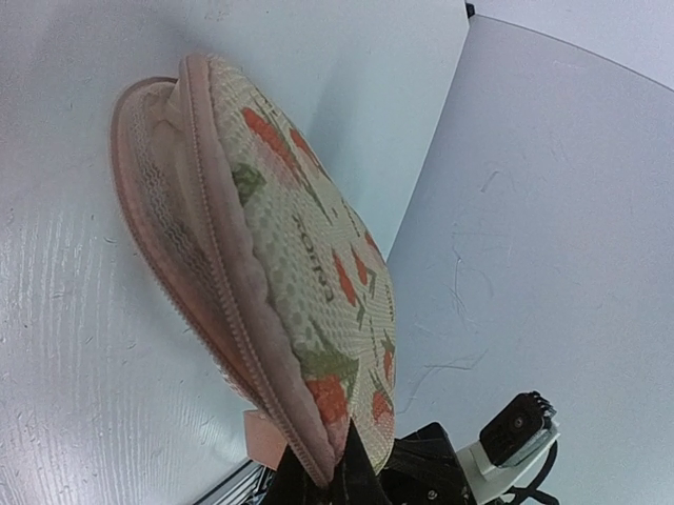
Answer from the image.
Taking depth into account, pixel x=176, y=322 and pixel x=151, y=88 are 0.130 meters apart.
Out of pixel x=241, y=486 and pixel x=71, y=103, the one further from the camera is pixel x=241, y=486.
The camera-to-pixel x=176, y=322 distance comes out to 0.194 meters.
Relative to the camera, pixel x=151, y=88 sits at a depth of 0.120 meters.
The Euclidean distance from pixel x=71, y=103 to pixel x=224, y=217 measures 0.082 meters.
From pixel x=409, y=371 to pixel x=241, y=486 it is 0.367 meters.
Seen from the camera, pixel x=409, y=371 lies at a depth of 0.630 meters.
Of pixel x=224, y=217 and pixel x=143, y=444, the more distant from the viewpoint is pixel x=143, y=444.
